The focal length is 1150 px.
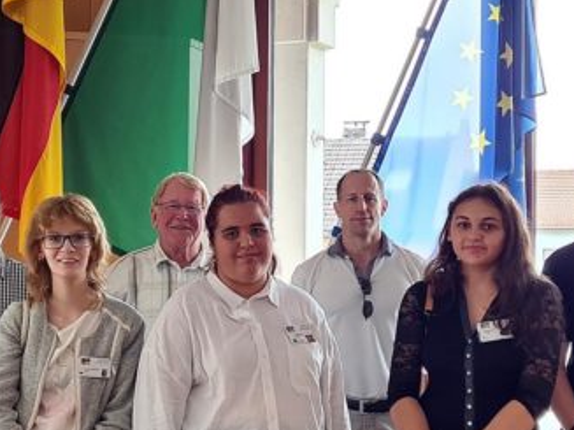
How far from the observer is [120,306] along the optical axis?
282cm

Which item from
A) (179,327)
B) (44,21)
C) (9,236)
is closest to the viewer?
(179,327)

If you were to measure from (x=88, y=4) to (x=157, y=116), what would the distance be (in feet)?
3.51

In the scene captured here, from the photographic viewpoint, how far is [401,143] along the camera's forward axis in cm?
406

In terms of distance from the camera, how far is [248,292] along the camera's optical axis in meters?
2.59

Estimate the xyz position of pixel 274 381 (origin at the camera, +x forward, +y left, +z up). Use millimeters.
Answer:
(2501, 27, -362)

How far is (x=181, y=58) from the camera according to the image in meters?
4.14

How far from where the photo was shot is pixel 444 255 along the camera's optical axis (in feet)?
9.10

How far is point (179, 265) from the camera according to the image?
11.1 ft

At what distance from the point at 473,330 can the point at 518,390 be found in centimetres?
17

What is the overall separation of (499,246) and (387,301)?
899 mm

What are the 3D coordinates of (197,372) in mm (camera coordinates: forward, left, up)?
(2489, 194, -342)

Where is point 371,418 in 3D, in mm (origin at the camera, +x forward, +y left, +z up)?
(3490, -255, -616)

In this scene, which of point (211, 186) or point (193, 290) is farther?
point (211, 186)

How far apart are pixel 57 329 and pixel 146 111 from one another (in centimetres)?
148

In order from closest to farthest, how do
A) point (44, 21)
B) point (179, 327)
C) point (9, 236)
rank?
point (179, 327), point (44, 21), point (9, 236)

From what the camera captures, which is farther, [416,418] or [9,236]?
[9,236]

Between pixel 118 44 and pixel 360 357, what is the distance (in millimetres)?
1418

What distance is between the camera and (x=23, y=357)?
270cm

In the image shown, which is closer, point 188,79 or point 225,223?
point 225,223

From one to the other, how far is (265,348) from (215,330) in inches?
4.6

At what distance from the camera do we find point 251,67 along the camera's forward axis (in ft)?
13.8

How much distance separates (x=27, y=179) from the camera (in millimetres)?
3823
